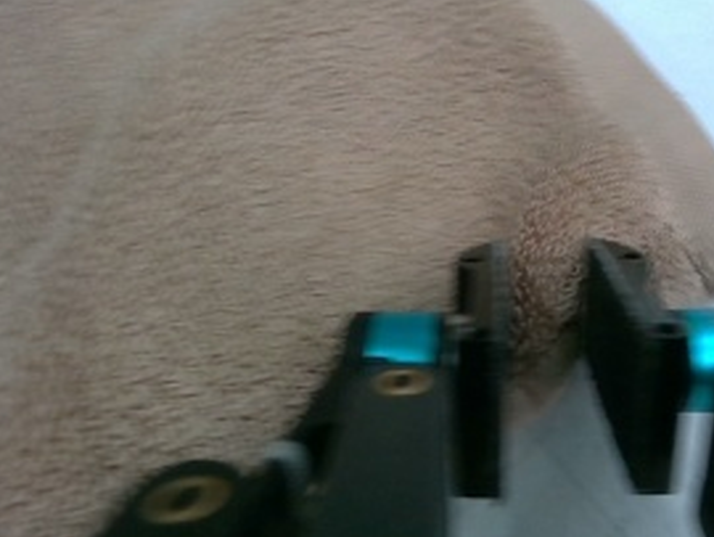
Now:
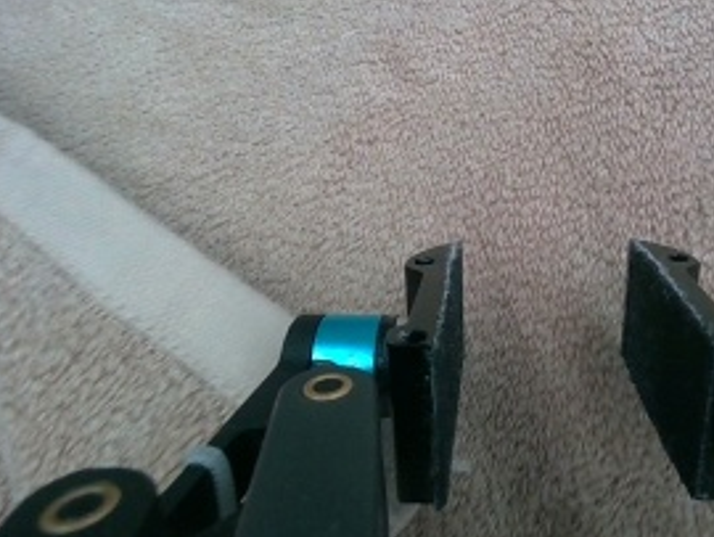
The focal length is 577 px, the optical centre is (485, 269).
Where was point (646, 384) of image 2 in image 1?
on the gripper
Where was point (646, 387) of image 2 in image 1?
on the gripper
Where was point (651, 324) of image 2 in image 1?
on the gripper
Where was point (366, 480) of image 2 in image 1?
on the gripper
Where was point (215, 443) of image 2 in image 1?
on the gripper
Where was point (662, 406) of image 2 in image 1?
on the gripper
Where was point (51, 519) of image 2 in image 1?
on the gripper
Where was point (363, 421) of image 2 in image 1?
on the gripper
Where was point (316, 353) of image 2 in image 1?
on the gripper
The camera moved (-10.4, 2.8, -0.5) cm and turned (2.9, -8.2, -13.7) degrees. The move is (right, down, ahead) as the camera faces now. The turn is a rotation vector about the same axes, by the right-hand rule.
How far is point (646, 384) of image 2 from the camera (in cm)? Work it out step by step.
Same point in image 1: it moves with the camera, so can't triangulate
Estimated depth ≈ 8.8 cm
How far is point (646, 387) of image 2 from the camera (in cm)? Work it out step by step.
Same point in image 1: it moves with the camera, so can't triangulate
Estimated depth ≈ 8.8 cm
